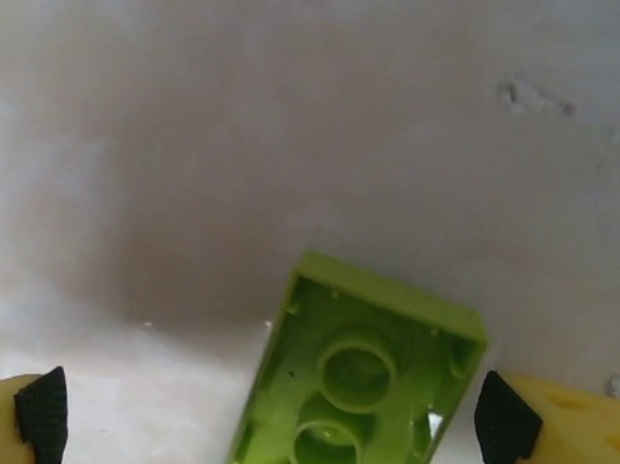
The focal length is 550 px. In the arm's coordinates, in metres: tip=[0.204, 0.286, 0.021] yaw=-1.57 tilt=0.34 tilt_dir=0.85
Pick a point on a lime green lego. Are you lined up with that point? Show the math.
Lime green lego: at (369, 366)
Spot straight below the gripper: (275, 390)
Error right in the picture ≈ 0.016 m
Error up in the picture ≈ 0.007 m
Picture right, in the arm's axes = (cos(yaw), sin(yaw)) = (cos(-1.57), sin(-1.57)) = (0.001, -1.000)
Picture up, in the arm's axes = (-sin(yaw), cos(yaw)) = (1.000, 0.001)
Move = error right × picture right + error up × picture up = 0.016 × (0.001, -1.000) + 0.007 × (1.000, 0.001) = (0.007, -0.016) m
New position = tip + move = (0.204, 0.286) + (0.007, -0.016) = (0.211, 0.270) m
Length of the move = √(0.007² + (-0.016)²) = 0.017 m
Lined up (within 0.02 m)? 0.017 < 0.02, so yes
